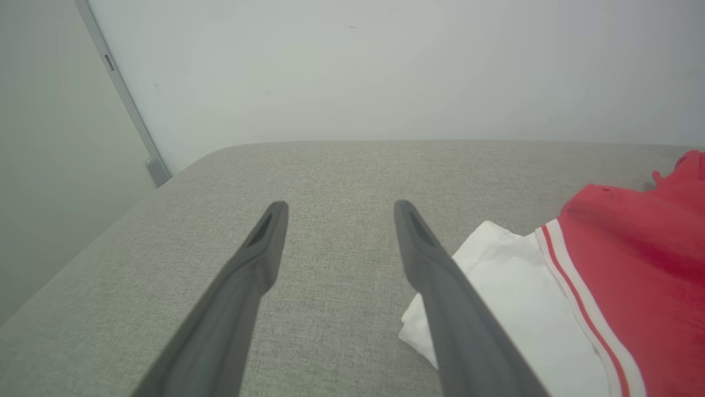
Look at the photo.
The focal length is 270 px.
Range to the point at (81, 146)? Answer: 23.6 in
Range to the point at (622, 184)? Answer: 11.2 in
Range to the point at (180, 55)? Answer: 24.8 in
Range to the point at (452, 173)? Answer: 13.2 in
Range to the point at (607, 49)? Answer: 19.0 in
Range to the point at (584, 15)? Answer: 18.2 in
